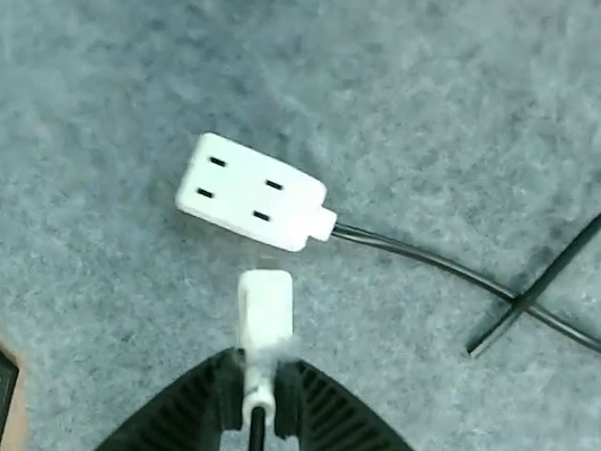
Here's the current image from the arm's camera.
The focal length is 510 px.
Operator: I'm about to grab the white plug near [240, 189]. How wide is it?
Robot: 29 mm, roughly.
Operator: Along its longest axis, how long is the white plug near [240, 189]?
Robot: Maybe 56 mm.
